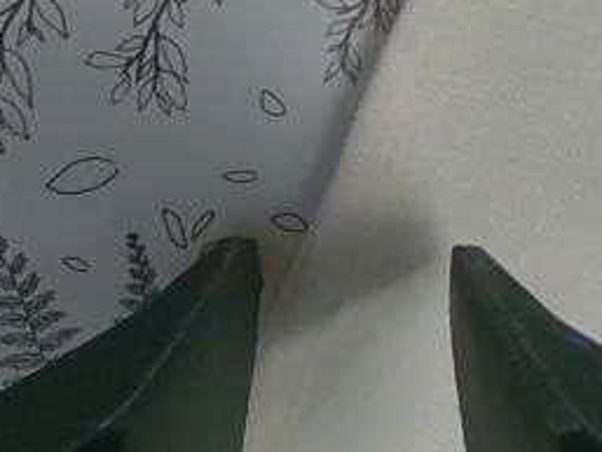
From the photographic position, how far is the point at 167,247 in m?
0.150

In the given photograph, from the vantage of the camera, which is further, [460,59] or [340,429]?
[340,429]

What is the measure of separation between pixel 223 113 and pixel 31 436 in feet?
0.246

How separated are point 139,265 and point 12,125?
0.031 meters

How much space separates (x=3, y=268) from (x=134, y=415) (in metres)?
0.073

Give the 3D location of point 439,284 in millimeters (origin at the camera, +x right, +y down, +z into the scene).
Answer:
(25, 10, 165)

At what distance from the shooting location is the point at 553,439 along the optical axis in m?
0.073

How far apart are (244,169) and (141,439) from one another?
0.241 ft

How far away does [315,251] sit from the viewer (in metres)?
0.156

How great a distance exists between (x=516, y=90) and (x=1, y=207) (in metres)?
0.083

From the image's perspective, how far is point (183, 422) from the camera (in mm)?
94

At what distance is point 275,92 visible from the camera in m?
0.141

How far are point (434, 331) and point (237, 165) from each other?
0.051 meters

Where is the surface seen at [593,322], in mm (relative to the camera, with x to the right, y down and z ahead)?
(57, 19, 178)

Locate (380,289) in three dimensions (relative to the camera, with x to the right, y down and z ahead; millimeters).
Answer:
(14, 11, 163)

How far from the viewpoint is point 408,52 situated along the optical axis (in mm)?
142

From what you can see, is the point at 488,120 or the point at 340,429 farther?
the point at 340,429

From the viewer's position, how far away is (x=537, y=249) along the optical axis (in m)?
0.166

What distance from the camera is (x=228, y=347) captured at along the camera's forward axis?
0.123 meters

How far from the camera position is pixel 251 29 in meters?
0.135
